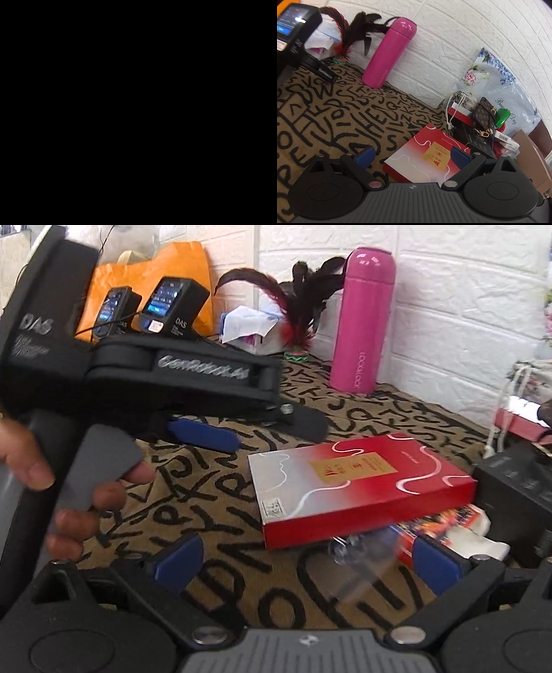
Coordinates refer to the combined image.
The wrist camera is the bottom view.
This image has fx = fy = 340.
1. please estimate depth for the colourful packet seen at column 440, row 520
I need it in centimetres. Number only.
18.8
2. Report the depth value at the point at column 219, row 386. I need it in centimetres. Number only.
13.4
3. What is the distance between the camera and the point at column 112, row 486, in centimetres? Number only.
15.4
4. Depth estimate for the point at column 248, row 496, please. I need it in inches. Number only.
9.5
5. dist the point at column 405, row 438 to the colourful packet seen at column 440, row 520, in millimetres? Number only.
90
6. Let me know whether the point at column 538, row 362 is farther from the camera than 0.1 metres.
Yep
